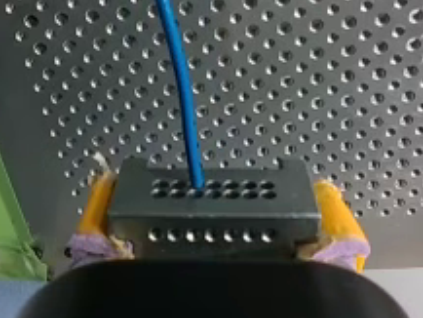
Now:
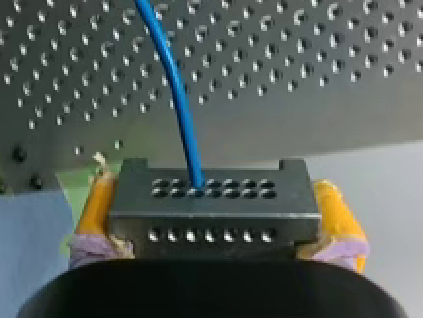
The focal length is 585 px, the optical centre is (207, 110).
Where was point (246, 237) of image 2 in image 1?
moved
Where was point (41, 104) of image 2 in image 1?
hidden
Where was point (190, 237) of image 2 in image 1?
moved
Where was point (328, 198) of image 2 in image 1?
on the gripper
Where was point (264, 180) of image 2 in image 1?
on the gripper
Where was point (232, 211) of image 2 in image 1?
moved
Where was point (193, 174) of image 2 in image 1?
on the gripper
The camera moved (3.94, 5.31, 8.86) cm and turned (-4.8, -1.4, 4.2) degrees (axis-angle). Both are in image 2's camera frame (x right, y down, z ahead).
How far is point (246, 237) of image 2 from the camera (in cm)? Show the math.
In image 1: it moved, so can't triangulate
Depth ~ 12.6 cm
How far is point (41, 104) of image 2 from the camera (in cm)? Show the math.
In image 1: hidden, so can't triangulate
Depth ~ 39.5 cm
